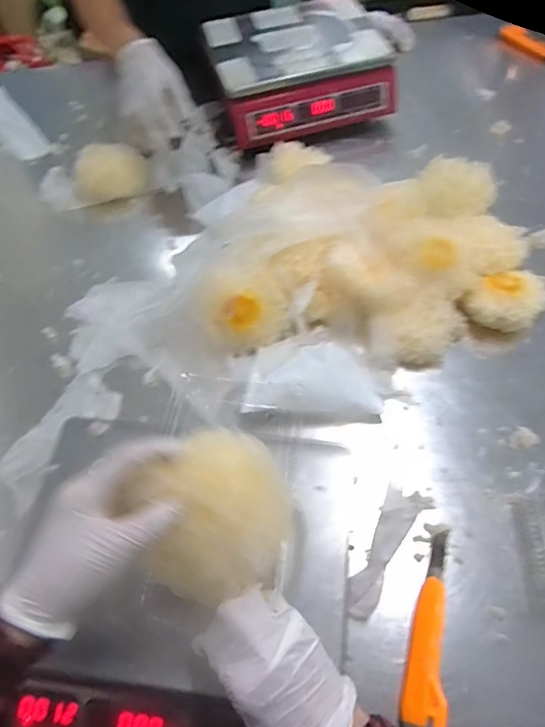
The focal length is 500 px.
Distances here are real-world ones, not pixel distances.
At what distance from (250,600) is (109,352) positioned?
43.7cm

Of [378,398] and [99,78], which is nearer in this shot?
[378,398]

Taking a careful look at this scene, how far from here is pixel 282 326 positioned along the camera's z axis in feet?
2.186

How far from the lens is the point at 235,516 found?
1.132 feet

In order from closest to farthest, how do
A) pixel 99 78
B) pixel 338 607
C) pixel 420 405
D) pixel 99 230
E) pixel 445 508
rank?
pixel 338 607 → pixel 445 508 → pixel 420 405 → pixel 99 230 → pixel 99 78

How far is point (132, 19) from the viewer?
0.920 metres

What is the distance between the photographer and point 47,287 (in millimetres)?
756

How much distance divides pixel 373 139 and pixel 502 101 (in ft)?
0.918

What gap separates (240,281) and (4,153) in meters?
0.606

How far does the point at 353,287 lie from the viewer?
2.139 ft

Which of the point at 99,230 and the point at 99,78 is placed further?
the point at 99,78

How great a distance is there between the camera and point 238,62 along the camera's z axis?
0.855m

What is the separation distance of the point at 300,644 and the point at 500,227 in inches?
24.58

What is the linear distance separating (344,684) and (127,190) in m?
0.781

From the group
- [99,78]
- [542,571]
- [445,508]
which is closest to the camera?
[542,571]

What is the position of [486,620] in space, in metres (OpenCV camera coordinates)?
(0.217, 0.261, 0.503)

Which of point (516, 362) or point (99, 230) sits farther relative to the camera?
point (99, 230)

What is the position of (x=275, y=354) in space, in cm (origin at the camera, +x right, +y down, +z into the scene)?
(0.4, -1.2, 64.6)

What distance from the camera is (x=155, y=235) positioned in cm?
85.9

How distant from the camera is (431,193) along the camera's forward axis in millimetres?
784

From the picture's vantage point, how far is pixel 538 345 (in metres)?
0.685

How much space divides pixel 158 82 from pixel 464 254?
522 mm

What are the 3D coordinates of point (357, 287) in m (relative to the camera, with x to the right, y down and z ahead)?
(0.110, -0.097, 0.651)
